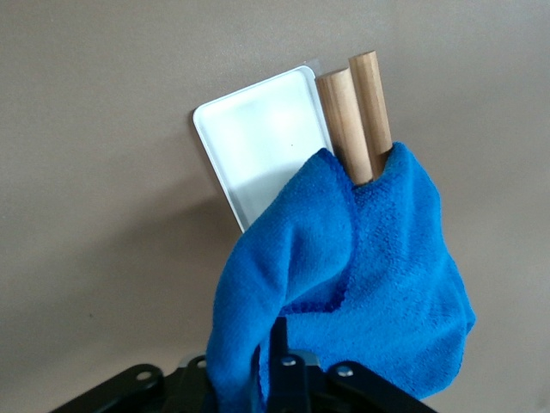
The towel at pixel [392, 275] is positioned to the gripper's right.
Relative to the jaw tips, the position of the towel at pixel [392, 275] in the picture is higher.
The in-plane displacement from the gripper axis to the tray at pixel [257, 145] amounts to 6 millimeters left and 104 millimeters up.
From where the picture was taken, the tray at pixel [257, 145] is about 266 millimeters away.
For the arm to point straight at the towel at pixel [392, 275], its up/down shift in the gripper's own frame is 33 millimeters up.
